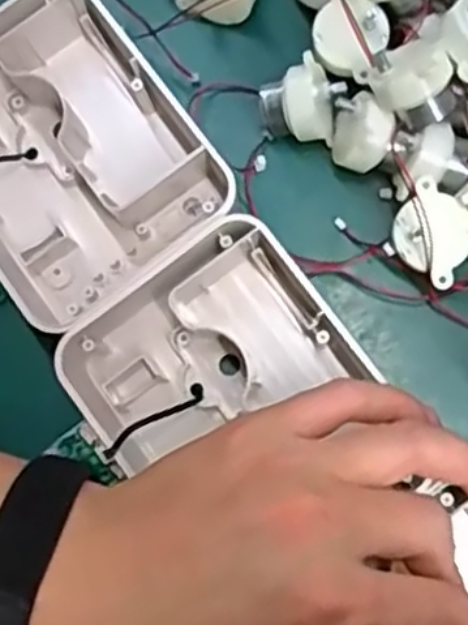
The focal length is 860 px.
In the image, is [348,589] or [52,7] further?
[52,7]

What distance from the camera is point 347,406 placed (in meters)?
0.29

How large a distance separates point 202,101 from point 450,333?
0.494 ft

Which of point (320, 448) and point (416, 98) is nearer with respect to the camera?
point (320, 448)

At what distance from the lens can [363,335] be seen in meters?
0.37

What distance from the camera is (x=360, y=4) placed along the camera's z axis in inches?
13.82

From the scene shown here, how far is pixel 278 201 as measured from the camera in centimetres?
38.3

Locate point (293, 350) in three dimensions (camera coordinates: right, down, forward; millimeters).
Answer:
(26, 16, 365)

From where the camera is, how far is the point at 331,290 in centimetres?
36.9

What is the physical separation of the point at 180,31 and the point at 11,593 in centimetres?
25.9

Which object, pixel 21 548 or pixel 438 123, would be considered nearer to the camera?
pixel 21 548

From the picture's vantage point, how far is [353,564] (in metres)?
0.26

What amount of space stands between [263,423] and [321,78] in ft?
0.51

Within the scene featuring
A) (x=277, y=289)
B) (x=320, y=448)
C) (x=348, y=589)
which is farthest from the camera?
(x=277, y=289)

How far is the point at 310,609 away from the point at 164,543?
49mm

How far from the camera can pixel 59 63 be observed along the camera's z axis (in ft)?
1.25

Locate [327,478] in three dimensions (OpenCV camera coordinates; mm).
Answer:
(30, 52, 275)

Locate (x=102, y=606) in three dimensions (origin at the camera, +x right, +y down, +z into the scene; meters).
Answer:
(-0.040, 0.089, 0.266)

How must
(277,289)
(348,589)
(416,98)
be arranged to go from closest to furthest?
(348,589)
(416,98)
(277,289)

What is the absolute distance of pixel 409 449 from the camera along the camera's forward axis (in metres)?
0.28

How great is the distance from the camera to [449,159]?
0.34m

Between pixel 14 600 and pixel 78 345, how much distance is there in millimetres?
106

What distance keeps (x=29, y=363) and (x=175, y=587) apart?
155mm
